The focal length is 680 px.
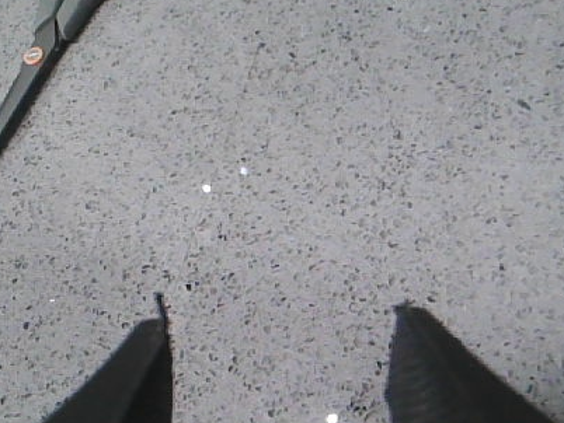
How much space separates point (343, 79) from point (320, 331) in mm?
115

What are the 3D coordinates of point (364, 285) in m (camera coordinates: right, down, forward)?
(0.031, 0.028, 0.262)

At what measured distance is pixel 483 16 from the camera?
0.299m

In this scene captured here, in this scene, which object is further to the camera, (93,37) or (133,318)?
(93,37)

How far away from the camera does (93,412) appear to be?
0.084m

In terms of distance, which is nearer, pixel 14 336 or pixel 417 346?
pixel 417 346

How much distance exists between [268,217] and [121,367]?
19.3 cm

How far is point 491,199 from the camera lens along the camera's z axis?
26.2 centimetres

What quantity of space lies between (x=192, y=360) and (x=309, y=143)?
0.336 feet

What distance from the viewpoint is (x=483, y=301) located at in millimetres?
247

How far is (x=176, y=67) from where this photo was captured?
338mm

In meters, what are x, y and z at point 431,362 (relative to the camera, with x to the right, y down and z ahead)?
(0.020, 0.020, 0.094)

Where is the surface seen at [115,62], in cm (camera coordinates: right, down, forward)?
(-8.6, -7.7, 35.2)

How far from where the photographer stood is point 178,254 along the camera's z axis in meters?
0.291

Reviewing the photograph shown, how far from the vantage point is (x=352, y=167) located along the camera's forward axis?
285 mm

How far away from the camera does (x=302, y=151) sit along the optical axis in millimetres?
296

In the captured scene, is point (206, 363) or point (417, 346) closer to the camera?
point (417, 346)

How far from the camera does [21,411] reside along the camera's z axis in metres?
0.282

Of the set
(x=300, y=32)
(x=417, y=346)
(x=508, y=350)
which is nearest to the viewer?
(x=417, y=346)

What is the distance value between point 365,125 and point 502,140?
0.186 ft

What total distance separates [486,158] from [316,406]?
11.5 centimetres

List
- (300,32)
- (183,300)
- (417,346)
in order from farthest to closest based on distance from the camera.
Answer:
1. (300,32)
2. (183,300)
3. (417,346)

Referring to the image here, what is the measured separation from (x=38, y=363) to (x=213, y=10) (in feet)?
0.616
